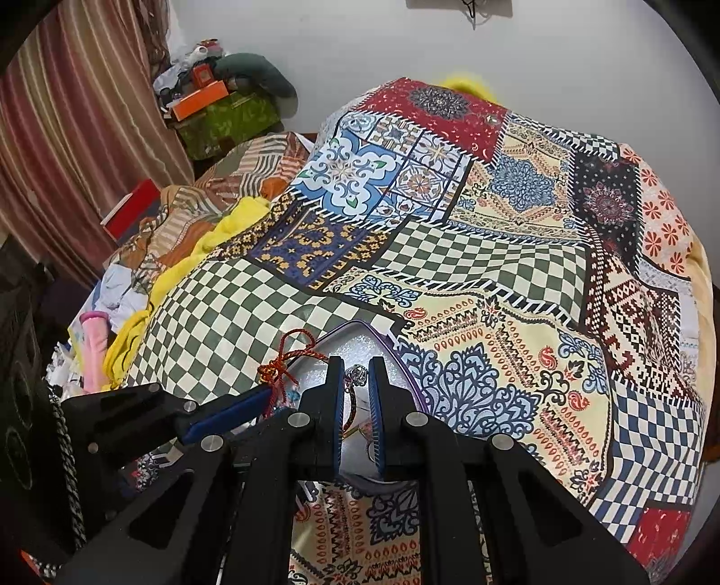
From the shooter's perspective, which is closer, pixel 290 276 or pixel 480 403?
pixel 480 403

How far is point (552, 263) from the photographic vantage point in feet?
0.650

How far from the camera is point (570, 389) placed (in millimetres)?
136

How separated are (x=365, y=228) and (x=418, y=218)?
0.066 metres

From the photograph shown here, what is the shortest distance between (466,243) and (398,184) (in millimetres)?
131

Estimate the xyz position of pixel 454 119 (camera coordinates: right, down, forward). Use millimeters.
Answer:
(178, -304, 381)

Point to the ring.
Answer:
(358,374)

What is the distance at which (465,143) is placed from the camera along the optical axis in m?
0.362

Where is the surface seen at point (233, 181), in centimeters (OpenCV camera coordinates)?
(-38.3, -37.9, 79.7)

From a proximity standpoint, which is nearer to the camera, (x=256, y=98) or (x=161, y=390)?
(x=161, y=390)

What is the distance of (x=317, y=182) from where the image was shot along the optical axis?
13.29 inches

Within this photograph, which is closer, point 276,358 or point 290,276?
point 276,358

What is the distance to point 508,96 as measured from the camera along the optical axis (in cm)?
77.1

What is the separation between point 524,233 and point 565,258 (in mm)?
76

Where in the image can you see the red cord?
[277,371]

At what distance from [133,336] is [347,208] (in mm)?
500

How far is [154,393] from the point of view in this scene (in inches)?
4.62

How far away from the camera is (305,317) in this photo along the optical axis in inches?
8.12

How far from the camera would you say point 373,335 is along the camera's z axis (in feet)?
0.553
